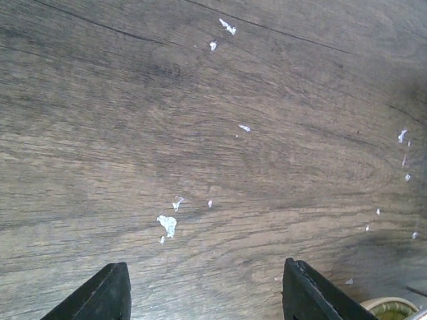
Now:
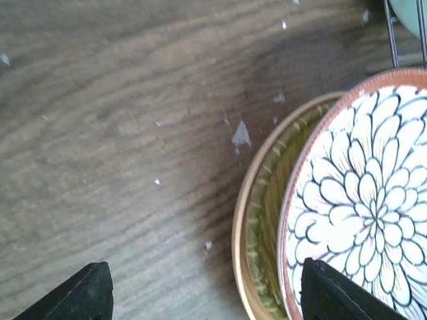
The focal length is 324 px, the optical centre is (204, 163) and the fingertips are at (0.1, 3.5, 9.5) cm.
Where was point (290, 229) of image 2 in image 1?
out of view
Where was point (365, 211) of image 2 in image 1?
out of view
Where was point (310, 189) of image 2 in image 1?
out of view
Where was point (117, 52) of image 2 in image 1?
[271, 218]
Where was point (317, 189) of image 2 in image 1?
out of view
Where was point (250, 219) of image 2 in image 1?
out of view
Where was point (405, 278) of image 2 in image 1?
out of view
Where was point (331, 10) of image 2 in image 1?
[395, 225]
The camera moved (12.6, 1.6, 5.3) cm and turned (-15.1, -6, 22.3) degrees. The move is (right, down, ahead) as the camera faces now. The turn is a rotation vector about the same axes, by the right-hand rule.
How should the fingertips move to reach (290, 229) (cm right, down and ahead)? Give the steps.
Match in image 1: out of view, so can't triangulate
Depth by eye ≈ 19.9 cm
Right of the camera = (x - centre x) × depth / focal length = (290 - 204) × 19.9 / 324 = 5.3 cm
Down from the camera = (y - centre y) × depth / focal length = (229 - 163) × 19.9 / 324 = 4.1 cm
Offset = (right, down, depth) - fingertips = (5.3, 4.1, 19.9) - (0.1, 3.5, 9.5) = (5.2, 0.6, 10.4) cm
Between the fingers? no
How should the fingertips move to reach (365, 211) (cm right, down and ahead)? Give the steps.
Match in image 1: out of view, so can't triangulate
Depth by eye ≈ 23.3 cm
Right of the camera = (x - centre x) × depth / focal length = (365 - 204) × 23.3 / 324 = 11.6 cm
Down from the camera = (y - centre y) × depth / focal length = (211 - 163) × 23.3 / 324 = 3.5 cm
Offset = (right, down, depth) - fingertips = (11.6, 3.5, 23.3) - (0.1, 3.5, 9.5) = (11.5, 0.0, 13.8) cm
Between the fingers? no
